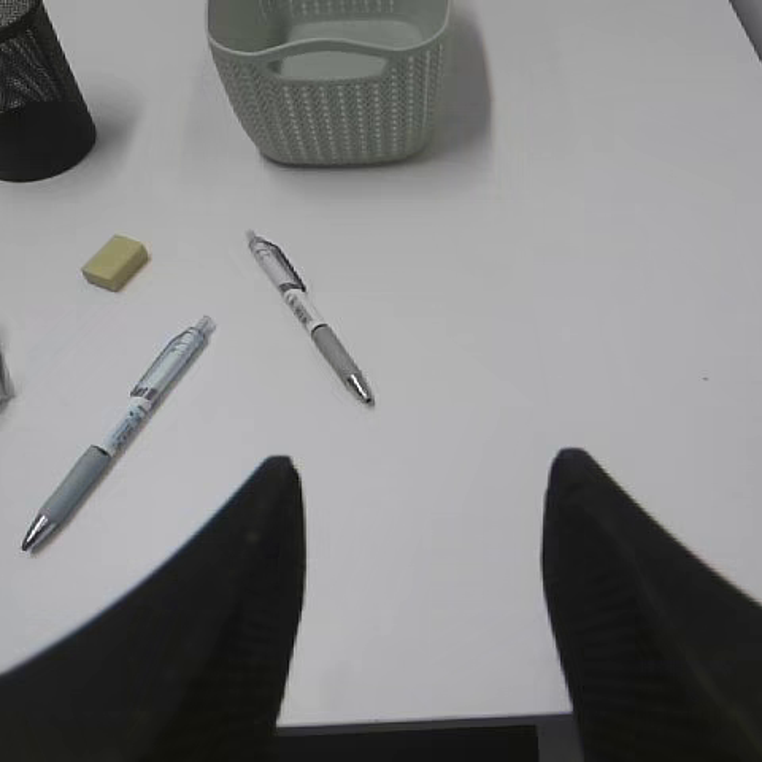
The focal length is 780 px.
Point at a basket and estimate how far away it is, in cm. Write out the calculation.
Position in the image: (329, 80)
Edges: (223, 83), (440, 83)
Size in the image = 440 - 223 = 217 px
Real size ≈ 13.0 cm
Depth = focal length · real size / size in the image = 780 · 13.0 / 217 = 46.7 cm
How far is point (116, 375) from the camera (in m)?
0.41
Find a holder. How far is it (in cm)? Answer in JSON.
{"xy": [10, 86], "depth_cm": 46.6}
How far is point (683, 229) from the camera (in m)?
0.48
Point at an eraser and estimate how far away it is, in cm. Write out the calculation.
Position in the image: (115, 264)
Edges: (95, 284), (138, 242)
Size in the image = √((138 - 95)² + (284 - 242)²) = 60 px
Real size ≈ 3.4 cm
Depth = focal length · real size / size in the image = 780 · 3.4 / 60 = 44.2 cm
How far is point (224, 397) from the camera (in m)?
0.41
